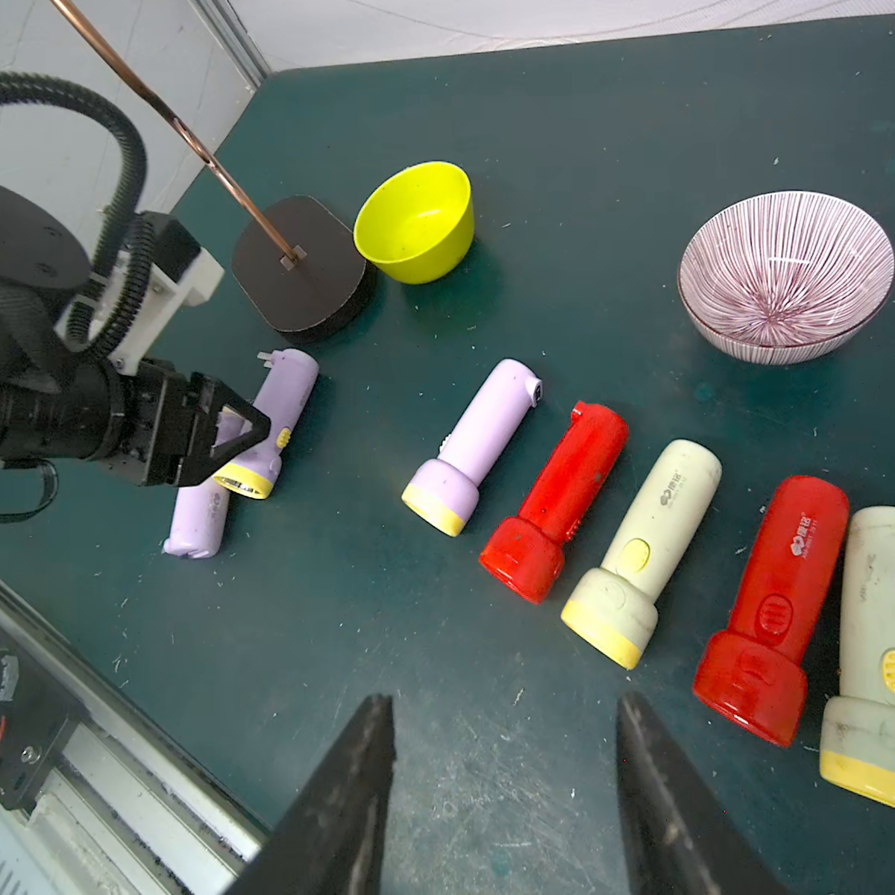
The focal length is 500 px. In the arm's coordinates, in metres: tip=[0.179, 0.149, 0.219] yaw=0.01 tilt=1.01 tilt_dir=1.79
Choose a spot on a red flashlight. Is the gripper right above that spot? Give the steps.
Red flashlight: at (523, 557)
Where the gripper would land: (619, 736)
Offset right in the picture ≈ -0.039 m
Offset up in the picture ≈ 0.083 m
Picture right, in the arm's axes = (cos(yaw), sin(yaw)) = (cos(0.01), sin(0.01)) = (1.000, 0.010)
Picture up, in the arm's axes = (-sin(yaw), cos(yaw)) = (-0.010, 1.000)
Move = offset right × picture right + offset up × picture up = -0.039 × (1.000, 0.010) + 0.083 × (-0.010, 1.000) = (-0.040, 0.083) m
Goal = tip + move = (0.179, 0.149) + (-0.040, 0.083) = (0.139, 0.232) m
Distance to move = √((-0.040)² + 0.083²) = 0.092 m
Lined up (within 0.02 m)? 0.092 ≥ 0.02, so no
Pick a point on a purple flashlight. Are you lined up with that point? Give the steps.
Purple flashlight: at (439, 495)
Where the gripper would land: (619, 736)
Offset right in the picture ≈ -0.094 m
Offset up in the picture ≈ 0.124 m
Picture right, in the arm's axes = (cos(yaw), sin(yaw)) = (cos(0.01), sin(0.01)) = (1.000, 0.010)
Picture up, in the arm's axes = (-sin(yaw), cos(yaw)) = (-0.010, 1.000)
Move = offset right × picture right + offset up × picture up = -0.094 × (1.000, 0.010) + 0.124 × (-0.010, 1.000) = (-0.095, 0.123) m
Goal = tip + move = (0.179, 0.149) + (-0.095, 0.123) = (0.084, 0.272) m
Distance to move = √((-0.095)² + 0.123²) = 0.155 m
Lined up (within 0.02 m)? 0.155 ≥ 0.02, so no
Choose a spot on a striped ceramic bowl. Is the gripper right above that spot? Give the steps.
Striped ceramic bowl: at (787, 265)
Where the gripper would land: (619, 736)
Offset right in the picture ≈ 0.143 m
Offset up in the picture ≈ 0.260 m
Picture right, in the arm's axes = (cos(yaw), sin(yaw)) = (cos(0.01), sin(0.01)) = (1.000, 0.010)
Picture up, in the arm's axes = (-sin(yaw), cos(yaw)) = (-0.010, 1.000)
Move = offset right × picture right + offset up × picture up = 0.143 × (1.000, 0.010) + 0.260 × (-0.010, 1.000) = (0.140, 0.261) m
Goal = tip + move = (0.179, 0.149) + (0.140, 0.261) = (0.319, 0.410) m
Distance to move = √(0.140² + 0.261²) = 0.296 m
Lined up (within 0.02 m)? 0.296 ≥ 0.02, so no
